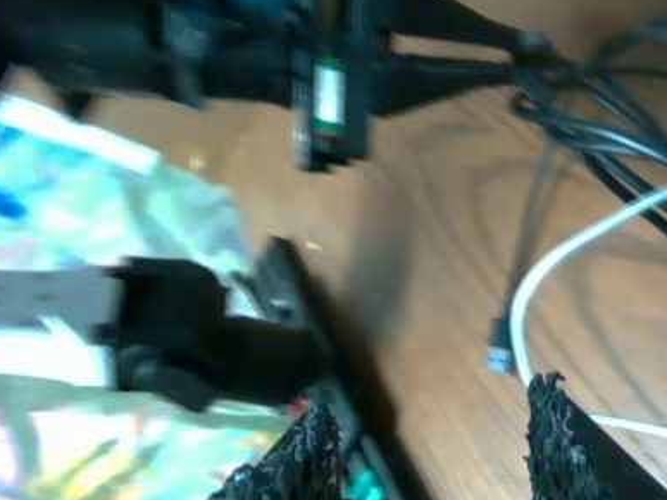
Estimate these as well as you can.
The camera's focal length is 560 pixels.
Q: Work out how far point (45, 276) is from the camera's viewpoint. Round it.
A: About 37cm.
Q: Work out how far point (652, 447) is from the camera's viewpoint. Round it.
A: About 22cm.
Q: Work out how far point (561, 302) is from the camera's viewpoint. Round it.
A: About 28cm.
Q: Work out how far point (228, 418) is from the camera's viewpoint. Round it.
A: About 41cm.
